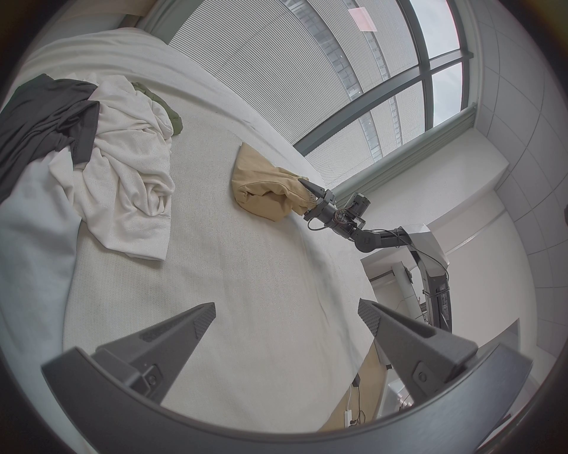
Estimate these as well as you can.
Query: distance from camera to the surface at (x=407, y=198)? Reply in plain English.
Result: Depth: 1.572 m.
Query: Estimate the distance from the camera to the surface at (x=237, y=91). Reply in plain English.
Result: About 0.835 m.
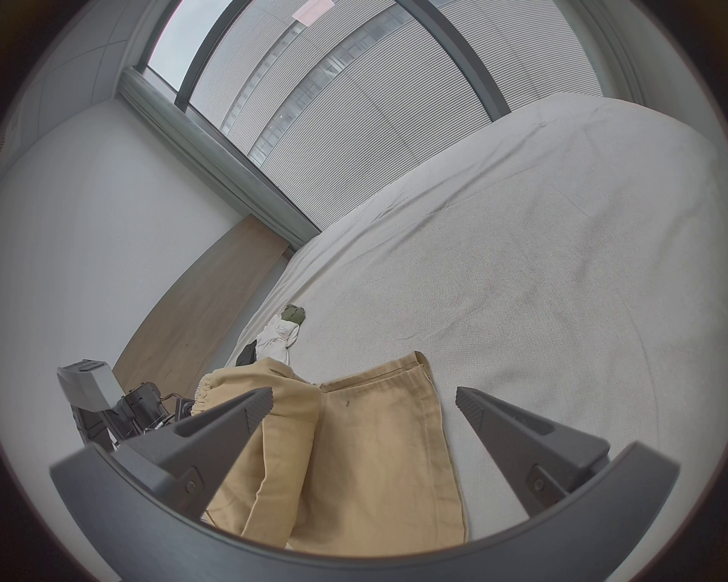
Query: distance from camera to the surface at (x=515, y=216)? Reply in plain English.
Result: Depth: 0.251 m.
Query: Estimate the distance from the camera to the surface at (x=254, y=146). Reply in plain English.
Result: About 1.063 m.
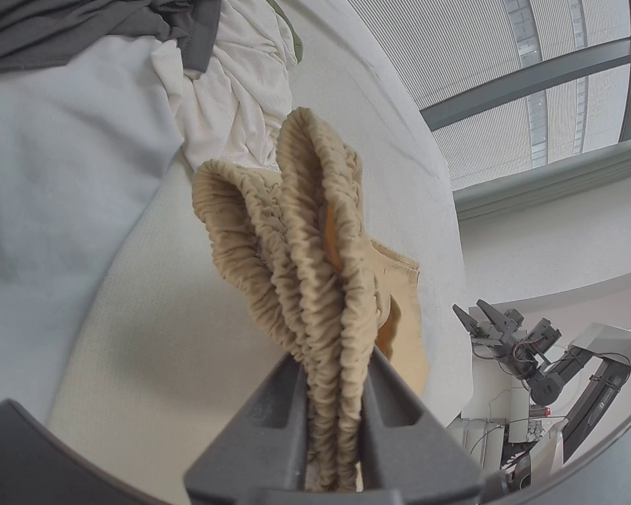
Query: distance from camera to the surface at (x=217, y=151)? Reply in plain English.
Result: Depth: 0.171 m.
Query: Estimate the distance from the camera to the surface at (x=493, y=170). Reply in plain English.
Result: About 1.440 m.
